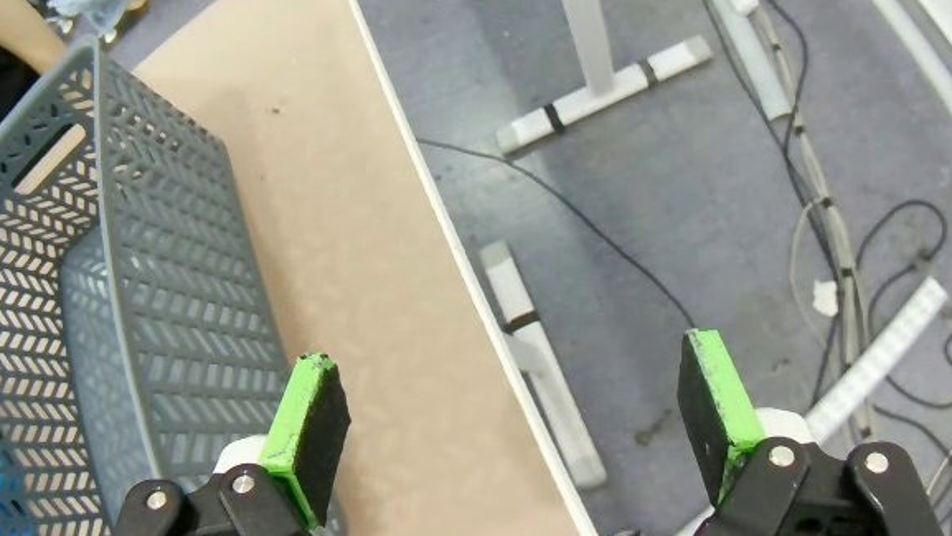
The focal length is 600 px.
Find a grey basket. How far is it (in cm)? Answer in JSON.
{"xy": [141, 358], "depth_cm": 19.9}
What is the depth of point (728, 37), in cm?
123.9
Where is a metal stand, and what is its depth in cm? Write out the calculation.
Position in the image: (527, 337)
Edge pixels: (487, 248), (591, 486)
Span in the image = sqrt((591 - 487)^2 + (486 - 248)^2) = 260 px
True span ≈ 52.1 cm
Distance from the camera = focal length * true span / span in the image = 600 * 52.1 / 260 = 120.2 cm
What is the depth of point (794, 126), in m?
1.15
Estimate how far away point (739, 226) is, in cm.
113.4
